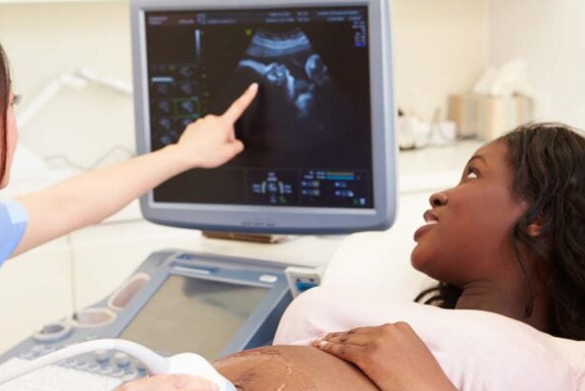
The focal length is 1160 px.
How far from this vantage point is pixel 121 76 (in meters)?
3.69

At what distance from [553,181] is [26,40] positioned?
2241 mm

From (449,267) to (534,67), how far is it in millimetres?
2344

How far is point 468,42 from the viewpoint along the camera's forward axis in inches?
167

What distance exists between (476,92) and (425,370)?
285 centimetres

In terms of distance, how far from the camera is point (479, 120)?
161 inches

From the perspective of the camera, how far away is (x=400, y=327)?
4.80ft

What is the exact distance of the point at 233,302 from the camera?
1992mm

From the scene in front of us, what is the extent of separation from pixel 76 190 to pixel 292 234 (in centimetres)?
39

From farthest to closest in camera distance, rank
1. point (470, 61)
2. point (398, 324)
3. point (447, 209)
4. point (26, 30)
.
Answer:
point (470, 61), point (26, 30), point (447, 209), point (398, 324)

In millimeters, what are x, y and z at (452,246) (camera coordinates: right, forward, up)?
(241, 1733, -76)

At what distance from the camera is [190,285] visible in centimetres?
206

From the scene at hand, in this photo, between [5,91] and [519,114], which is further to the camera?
[519,114]

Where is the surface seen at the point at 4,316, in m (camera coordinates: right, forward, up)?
(-0.79, 3.19, -0.33)

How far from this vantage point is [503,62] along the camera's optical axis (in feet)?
13.6

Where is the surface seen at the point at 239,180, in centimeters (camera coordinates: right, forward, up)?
(-9, 205, 3)

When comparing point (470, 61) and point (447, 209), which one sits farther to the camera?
point (470, 61)

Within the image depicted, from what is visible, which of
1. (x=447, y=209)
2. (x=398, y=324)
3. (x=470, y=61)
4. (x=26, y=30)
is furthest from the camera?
(x=470, y=61)

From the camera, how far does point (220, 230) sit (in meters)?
2.10

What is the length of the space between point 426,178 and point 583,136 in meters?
1.85

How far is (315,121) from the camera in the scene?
6.42 ft

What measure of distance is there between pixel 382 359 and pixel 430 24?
9.52 ft

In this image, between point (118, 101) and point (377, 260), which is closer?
point (377, 260)
